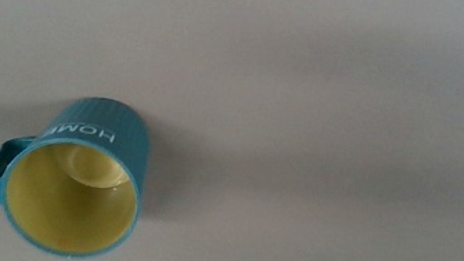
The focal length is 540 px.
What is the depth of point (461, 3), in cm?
39.1
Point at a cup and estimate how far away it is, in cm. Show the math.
Pixel: (66, 185)
Opposite edges: (21, 234), (138, 116)
Span in pixels = √((138 - 21)² + (234 - 116)²) = 166 px
True span ≈ 11.4 cm
Depth = focal length · true span / span in pixels = 540 · 11.4 / 166 = 37.1 cm
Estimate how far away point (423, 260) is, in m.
0.463
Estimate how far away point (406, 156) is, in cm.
42.9
